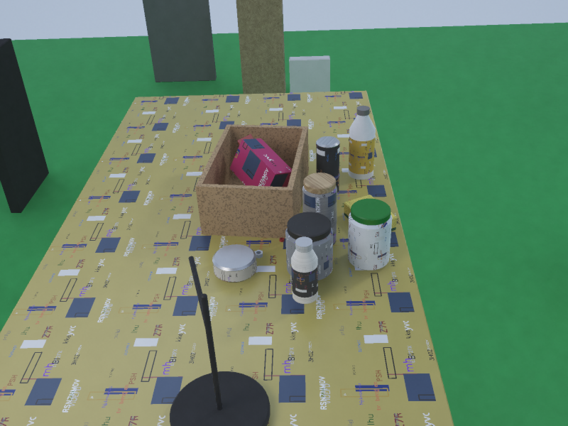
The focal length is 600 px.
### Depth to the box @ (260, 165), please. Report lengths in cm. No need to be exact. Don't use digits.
One hundred thirty-two centimetres.

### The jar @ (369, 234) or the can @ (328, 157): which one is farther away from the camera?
The can.

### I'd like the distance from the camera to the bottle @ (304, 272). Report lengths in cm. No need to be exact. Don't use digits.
One hundred six centimetres.

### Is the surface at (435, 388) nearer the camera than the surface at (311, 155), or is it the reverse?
The surface at (435, 388).

